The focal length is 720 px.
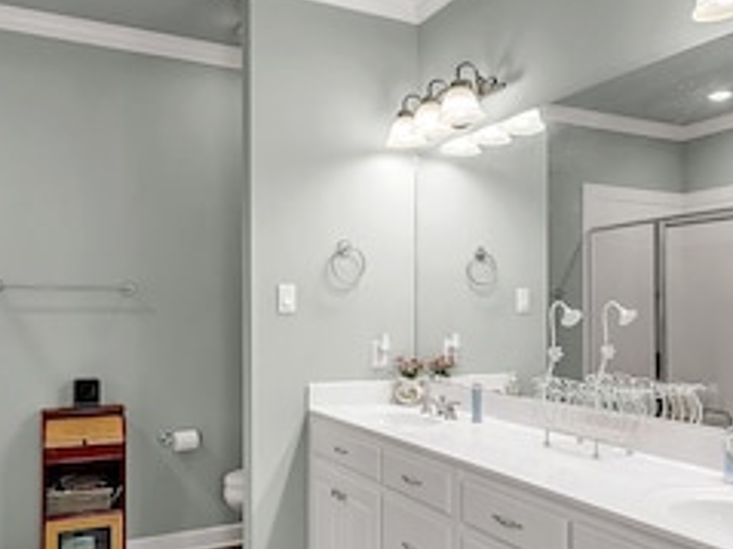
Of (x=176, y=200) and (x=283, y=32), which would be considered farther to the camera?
(x=176, y=200)

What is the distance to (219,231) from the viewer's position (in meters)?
3.97

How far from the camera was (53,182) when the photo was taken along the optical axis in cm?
361

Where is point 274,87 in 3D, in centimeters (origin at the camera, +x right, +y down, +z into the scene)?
(-37, -78, 309)

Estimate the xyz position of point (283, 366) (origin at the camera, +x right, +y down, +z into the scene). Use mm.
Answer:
(-334, 394, 3057)

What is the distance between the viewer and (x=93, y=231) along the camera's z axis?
12.1ft

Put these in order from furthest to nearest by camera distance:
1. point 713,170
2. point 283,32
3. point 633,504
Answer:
point 283,32 → point 713,170 → point 633,504

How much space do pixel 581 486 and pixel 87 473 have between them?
2602 mm

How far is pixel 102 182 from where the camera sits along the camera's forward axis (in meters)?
3.72

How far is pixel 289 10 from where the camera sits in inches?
124

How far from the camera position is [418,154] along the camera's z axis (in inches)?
132

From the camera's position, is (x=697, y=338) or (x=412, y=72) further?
(x=412, y=72)

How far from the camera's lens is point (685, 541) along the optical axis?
1295 mm

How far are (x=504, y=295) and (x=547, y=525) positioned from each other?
125 centimetres

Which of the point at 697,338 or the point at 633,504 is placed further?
the point at 697,338

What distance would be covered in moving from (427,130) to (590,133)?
782 millimetres

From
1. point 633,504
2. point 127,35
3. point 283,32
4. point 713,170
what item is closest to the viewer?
point 633,504

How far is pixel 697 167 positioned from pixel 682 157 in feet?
0.21

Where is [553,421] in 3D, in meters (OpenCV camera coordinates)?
(0.66, 0.51, 2.45)

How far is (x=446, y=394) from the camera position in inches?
121

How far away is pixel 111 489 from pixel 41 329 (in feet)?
2.76

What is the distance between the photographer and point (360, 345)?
127 inches

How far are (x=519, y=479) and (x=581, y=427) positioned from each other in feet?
2.17
